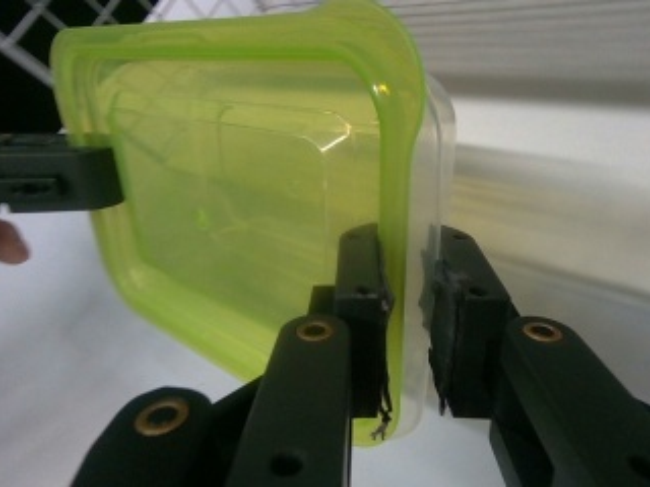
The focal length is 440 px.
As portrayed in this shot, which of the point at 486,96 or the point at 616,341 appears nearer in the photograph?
the point at 616,341

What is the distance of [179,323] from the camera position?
0.640 feet

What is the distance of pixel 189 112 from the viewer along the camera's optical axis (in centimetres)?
17.7

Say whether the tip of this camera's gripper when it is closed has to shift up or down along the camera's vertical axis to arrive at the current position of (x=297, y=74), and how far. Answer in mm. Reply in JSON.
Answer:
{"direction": "up", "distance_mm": 68}

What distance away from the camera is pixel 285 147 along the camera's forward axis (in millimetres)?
164

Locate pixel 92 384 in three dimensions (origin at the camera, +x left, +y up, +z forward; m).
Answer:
(0.143, -0.087, 0.282)

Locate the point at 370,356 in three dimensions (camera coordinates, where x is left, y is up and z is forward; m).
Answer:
(-0.008, -0.020, 0.077)

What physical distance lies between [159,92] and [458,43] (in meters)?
0.158

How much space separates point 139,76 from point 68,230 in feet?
0.859

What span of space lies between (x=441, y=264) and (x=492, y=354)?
0.021 m

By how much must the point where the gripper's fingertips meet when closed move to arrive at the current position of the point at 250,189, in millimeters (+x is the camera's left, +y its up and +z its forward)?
(46, 30, 64)

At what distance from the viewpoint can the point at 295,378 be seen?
0.199ft

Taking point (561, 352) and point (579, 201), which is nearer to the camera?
point (561, 352)

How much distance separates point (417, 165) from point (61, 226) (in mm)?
393

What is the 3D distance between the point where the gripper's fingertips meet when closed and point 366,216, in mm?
36

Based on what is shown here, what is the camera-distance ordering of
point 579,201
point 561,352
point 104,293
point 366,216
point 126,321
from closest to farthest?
point 561,352
point 366,216
point 579,201
point 126,321
point 104,293

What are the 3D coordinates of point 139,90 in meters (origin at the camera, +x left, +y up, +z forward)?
(0.072, 0.060, 0.177)

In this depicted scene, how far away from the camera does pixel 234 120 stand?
0.172 m

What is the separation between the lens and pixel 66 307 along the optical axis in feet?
1.101

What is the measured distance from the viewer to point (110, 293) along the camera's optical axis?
317 millimetres

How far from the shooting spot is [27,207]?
175mm

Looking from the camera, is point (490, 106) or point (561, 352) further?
point (490, 106)

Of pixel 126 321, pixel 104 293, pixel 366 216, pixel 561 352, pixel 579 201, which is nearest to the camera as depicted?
pixel 561 352

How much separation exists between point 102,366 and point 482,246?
242mm

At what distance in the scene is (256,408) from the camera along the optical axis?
5.6 centimetres

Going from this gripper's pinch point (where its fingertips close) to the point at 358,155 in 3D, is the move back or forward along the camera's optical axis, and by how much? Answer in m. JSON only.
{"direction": "forward", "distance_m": 0.033}
